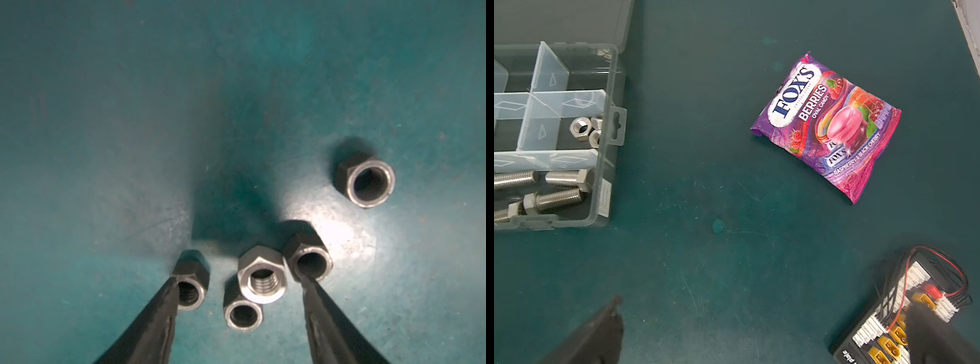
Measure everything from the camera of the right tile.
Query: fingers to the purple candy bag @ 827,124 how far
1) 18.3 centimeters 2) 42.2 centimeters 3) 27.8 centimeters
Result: 3)
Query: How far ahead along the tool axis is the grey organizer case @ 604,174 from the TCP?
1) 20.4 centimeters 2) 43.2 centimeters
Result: 1)
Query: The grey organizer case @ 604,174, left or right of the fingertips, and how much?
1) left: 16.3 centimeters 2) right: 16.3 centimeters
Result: 1)
